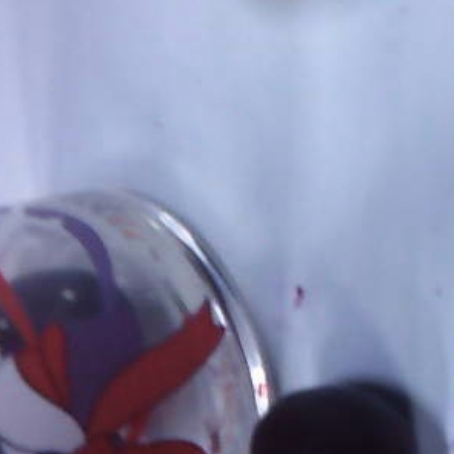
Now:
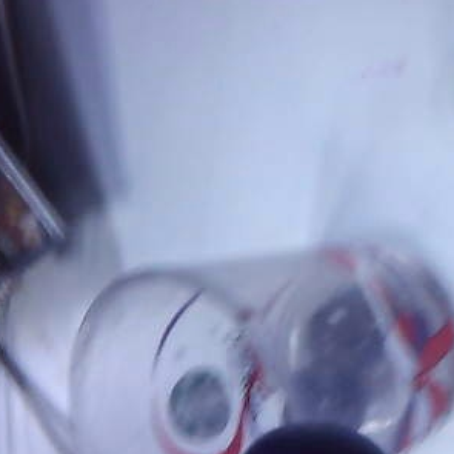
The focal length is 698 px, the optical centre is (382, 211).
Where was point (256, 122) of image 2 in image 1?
out of view
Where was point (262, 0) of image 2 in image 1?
out of view
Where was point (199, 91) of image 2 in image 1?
out of view
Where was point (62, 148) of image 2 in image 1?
out of view
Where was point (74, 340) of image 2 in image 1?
out of view
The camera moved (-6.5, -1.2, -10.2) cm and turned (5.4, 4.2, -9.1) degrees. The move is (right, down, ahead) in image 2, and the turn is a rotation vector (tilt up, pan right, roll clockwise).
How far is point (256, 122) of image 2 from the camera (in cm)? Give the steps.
Same point in image 1: out of view, so can't triangulate
Estimated depth ≈ 27.0 cm
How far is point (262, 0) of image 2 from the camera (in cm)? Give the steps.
Same point in image 1: out of view, so can't triangulate
Estimated depth ≈ 26.4 cm
